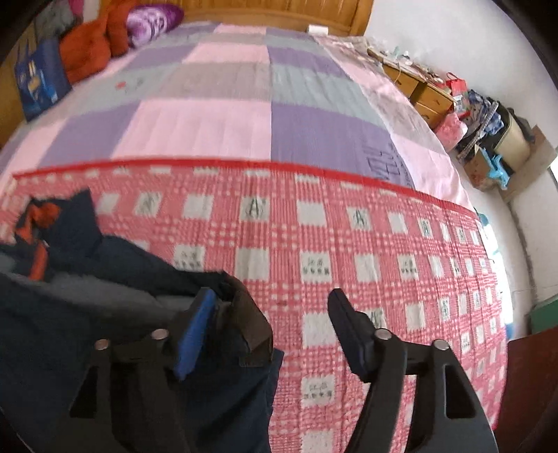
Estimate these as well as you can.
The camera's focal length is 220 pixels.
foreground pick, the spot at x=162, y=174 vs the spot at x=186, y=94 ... The spot at x=162, y=174.
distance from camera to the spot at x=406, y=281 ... 27.9 centimeters.
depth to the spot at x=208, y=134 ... 35.0 centimeters.
